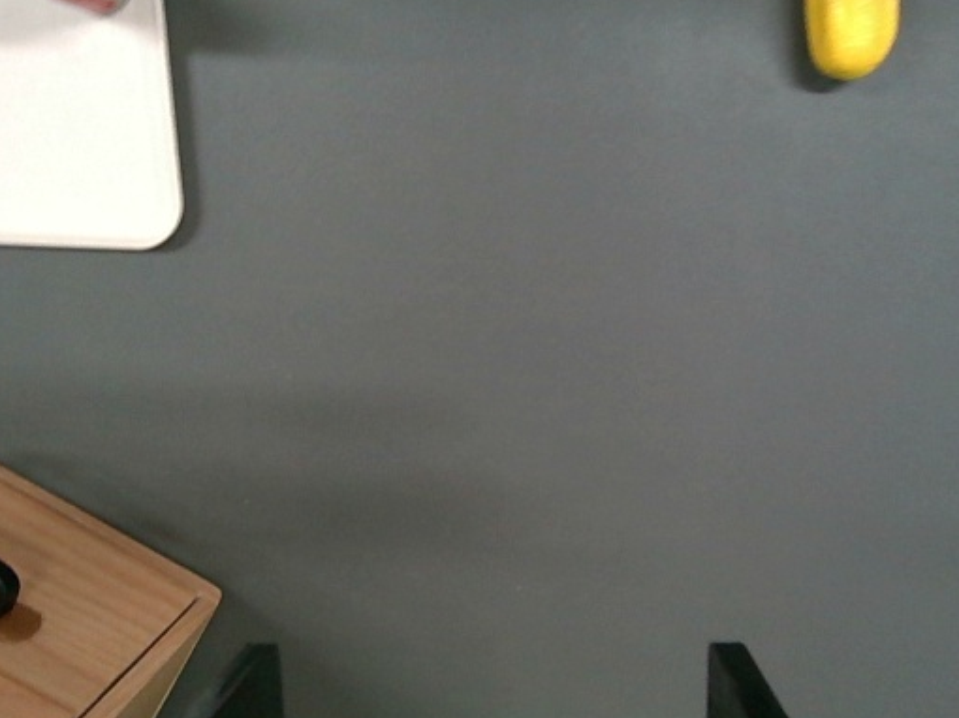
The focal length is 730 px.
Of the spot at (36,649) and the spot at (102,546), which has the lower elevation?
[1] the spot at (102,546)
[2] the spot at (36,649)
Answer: 1
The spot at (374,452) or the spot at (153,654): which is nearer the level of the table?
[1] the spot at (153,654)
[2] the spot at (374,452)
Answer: 2
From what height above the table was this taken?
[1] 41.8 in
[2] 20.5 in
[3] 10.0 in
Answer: 2
